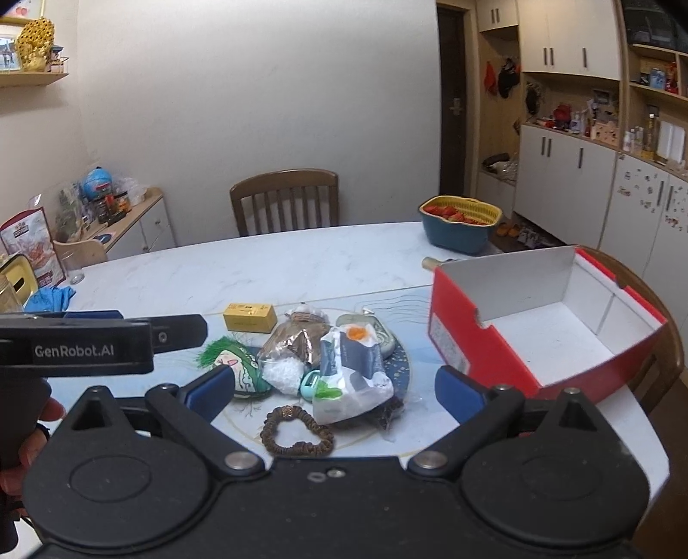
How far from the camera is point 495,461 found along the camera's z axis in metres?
0.052

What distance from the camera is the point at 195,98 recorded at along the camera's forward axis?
3.491 feet

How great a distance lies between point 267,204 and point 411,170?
69.1 centimetres

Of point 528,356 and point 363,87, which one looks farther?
point 363,87

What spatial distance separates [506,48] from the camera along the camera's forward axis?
7.039 feet

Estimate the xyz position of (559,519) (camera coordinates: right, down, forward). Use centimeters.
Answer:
(3.7, 3.8, 3.3)

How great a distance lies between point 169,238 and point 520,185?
265.4 cm

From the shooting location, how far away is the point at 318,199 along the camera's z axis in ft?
4.437

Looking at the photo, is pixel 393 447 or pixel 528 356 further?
pixel 528 356

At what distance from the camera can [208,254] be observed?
699mm

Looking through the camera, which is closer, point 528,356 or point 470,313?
point 470,313

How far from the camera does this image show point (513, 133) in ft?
8.340

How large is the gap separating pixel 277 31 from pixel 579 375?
1.458 meters

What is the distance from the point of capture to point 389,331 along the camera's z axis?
429 millimetres

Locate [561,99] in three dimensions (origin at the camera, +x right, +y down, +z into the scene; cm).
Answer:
(187.4, -162.5, 181.1)

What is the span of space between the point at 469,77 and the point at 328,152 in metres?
2.386

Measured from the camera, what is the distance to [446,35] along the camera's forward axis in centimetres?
226.0
